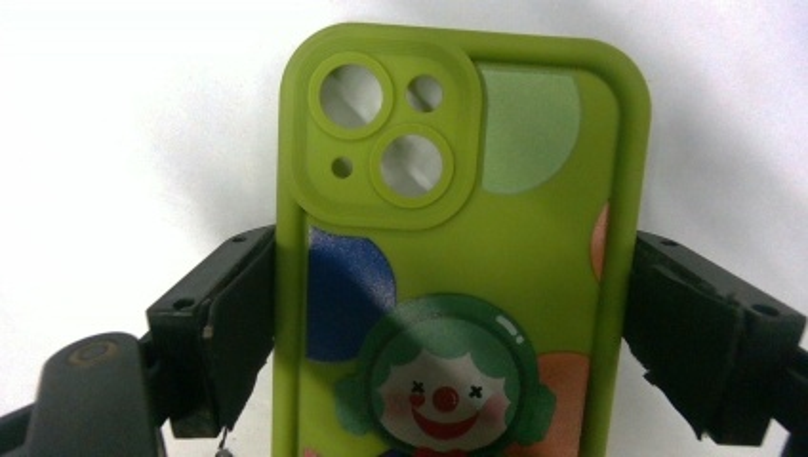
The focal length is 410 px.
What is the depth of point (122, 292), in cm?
10.3
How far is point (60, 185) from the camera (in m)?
0.099
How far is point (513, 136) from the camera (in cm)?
8.4
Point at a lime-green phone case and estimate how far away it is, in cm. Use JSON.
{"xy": [458, 258], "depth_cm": 8.0}
